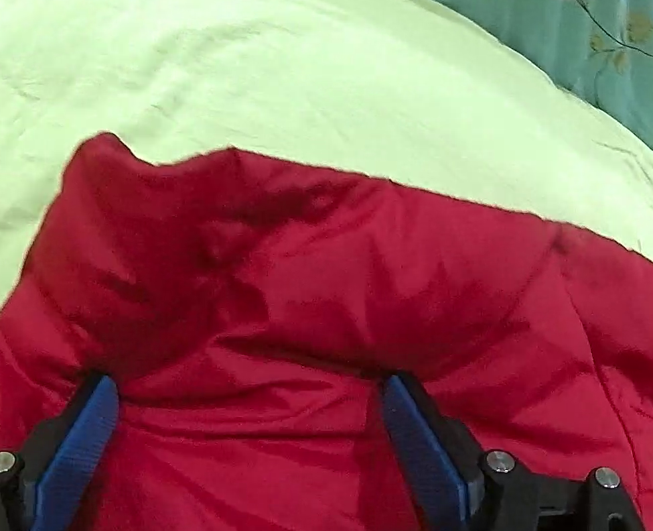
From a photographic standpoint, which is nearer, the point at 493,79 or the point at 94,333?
the point at 94,333

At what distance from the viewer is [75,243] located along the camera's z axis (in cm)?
9.3

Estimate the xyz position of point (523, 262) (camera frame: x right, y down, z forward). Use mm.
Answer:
(64, -1, 123)

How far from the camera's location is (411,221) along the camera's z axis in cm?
12.0

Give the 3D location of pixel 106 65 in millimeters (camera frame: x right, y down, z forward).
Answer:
(-115, -111, 185)

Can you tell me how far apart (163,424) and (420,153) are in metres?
0.201

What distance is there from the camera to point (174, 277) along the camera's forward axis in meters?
0.102

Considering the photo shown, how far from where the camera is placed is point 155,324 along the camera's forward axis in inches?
4.02

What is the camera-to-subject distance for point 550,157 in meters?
0.295

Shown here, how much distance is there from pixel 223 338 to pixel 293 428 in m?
0.033

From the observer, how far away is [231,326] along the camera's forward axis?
11.1 centimetres

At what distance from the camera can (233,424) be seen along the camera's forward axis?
0.110 meters

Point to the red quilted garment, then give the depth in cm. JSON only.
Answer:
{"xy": [336, 338], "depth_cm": 11.3}

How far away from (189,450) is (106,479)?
0.089ft

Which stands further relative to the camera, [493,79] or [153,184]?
[493,79]

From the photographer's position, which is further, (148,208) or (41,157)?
(41,157)

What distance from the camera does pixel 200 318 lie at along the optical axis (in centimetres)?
10.9

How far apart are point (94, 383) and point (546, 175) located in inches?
12.48
